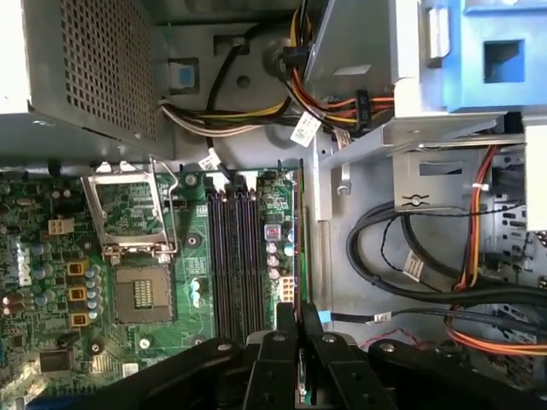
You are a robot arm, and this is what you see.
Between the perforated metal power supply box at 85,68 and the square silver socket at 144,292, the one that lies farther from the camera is the square silver socket.
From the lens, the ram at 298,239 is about 24 centimetres away.
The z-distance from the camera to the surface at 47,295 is 24 centimetres.
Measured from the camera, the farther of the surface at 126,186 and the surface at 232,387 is the surface at 126,186.
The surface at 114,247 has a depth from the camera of 23 centimetres.
